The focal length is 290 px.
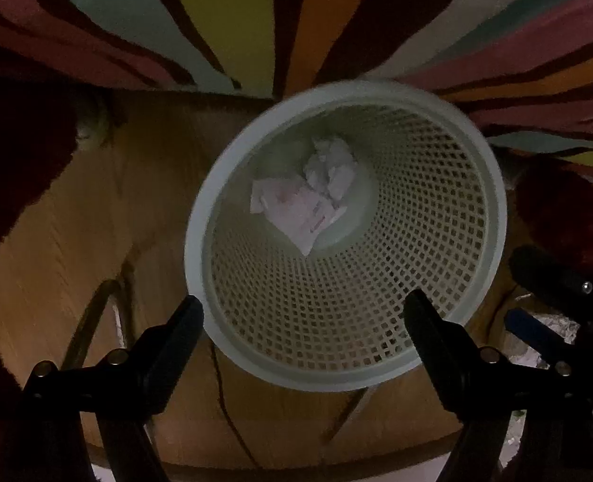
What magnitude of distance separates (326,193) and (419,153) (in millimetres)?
147

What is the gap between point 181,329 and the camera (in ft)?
0.308

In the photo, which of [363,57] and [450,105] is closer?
[363,57]

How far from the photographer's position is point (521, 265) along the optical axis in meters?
0.094

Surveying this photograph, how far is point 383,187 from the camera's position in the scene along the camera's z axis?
0.359m

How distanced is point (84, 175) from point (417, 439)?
3.640ft

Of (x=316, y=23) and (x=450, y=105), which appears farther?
(x=450, y=105)

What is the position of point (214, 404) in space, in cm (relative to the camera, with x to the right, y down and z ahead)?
(-17.5, 34.9, 53.1)

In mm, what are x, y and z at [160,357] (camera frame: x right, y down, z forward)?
(-41, 36, 77)

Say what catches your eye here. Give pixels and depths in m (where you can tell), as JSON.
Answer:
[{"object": "pale mesh wastebasket", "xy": [483, 182]}, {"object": "crumpled white paper", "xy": [331, 168], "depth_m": 0.344}]

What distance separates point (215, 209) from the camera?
0.168 metres

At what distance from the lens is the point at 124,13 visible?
0.068m

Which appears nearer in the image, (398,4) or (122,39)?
(398,4)

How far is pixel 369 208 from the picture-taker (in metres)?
0.396

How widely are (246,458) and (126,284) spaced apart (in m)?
0.594

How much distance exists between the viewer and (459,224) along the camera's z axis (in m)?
0.244

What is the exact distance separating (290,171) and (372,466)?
3.073 ft

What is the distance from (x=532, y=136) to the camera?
155 mm
